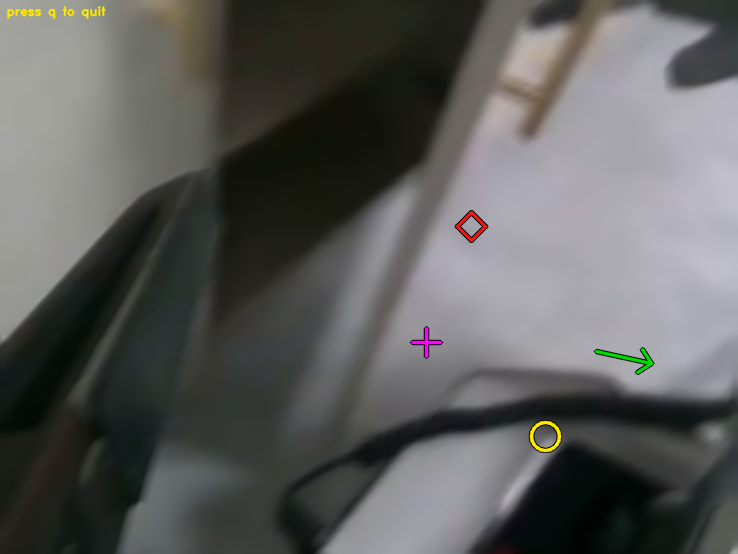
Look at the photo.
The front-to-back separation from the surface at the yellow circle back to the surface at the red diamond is 41 cm.
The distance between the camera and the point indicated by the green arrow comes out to 104 cm.
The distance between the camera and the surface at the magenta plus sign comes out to 99 cm.
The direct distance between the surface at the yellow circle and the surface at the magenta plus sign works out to 33 cm.
